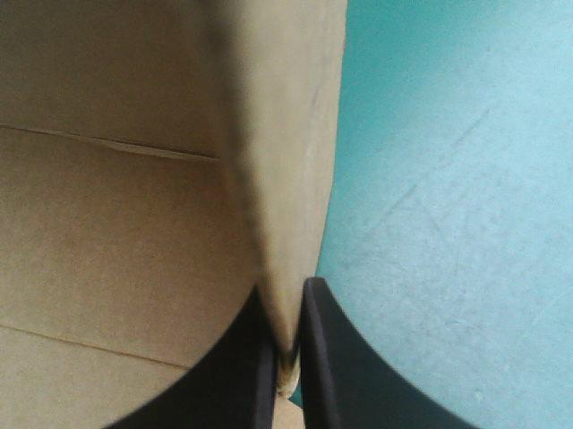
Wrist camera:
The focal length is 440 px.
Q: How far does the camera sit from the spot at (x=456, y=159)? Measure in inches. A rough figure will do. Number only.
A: 9
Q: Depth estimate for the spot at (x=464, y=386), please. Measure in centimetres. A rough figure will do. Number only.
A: 18
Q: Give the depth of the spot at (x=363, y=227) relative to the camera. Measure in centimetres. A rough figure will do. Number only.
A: 21
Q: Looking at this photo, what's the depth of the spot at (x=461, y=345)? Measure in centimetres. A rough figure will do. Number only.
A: 19
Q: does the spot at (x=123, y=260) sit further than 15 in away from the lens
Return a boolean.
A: False
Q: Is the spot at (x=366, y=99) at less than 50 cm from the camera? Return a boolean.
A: True
